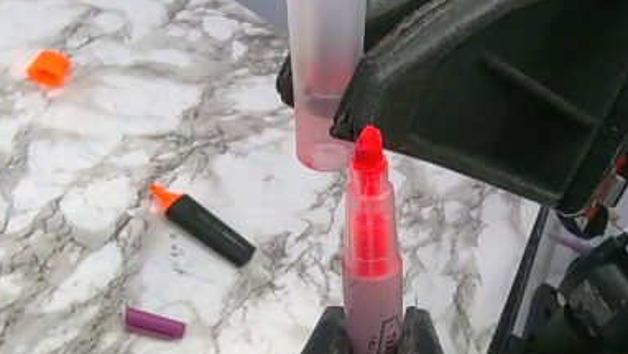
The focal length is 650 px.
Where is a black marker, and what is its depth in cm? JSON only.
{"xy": [181, 208], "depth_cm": 51.5}
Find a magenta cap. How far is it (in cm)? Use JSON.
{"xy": [145, 323], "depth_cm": 44.0}
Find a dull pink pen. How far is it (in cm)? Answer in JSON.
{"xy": [370, 249], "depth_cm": 11.0}
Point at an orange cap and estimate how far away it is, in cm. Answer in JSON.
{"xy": [50, 69], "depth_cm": 55.7}
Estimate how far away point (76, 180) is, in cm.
50.6
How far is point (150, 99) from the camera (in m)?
0.609
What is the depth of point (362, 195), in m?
0.106
